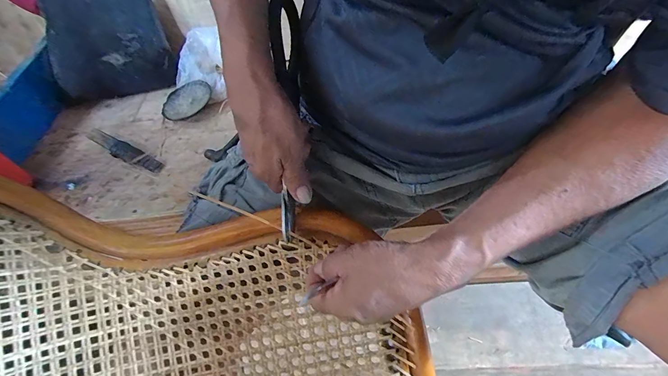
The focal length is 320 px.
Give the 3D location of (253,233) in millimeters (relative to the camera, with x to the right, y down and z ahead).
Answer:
(-87, 49, 344)

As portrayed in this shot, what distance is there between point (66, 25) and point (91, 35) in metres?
0.036

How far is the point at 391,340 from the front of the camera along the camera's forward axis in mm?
335

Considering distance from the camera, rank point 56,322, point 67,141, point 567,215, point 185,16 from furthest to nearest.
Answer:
point 185,16 → point 67,141 → point 56,322 → point 567,215

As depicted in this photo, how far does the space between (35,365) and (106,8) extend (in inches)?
22.95

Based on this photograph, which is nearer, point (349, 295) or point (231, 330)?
point (349, 295)

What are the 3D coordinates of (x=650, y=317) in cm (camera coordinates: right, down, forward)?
(22.2, 9.0, 22.4)

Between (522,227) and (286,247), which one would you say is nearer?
(522,227)

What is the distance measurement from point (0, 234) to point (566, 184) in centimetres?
49.9

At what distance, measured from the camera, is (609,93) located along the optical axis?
9.06 inches

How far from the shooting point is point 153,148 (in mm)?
547

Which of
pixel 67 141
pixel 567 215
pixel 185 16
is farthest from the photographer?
pixel 185 16

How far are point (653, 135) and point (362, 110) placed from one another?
19.3 centimetres

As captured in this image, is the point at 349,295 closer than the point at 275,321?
Yes

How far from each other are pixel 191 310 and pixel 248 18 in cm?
28.9

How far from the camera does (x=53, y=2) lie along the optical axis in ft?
1.696

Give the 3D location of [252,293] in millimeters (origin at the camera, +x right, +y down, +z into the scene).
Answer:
(-86, 111, 338)

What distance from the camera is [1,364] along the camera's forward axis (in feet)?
0.921

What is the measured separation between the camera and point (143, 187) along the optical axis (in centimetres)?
49.5

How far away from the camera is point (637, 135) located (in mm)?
211

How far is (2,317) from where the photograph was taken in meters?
0.291

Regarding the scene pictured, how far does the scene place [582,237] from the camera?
0.248m

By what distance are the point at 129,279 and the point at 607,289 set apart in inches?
17.06
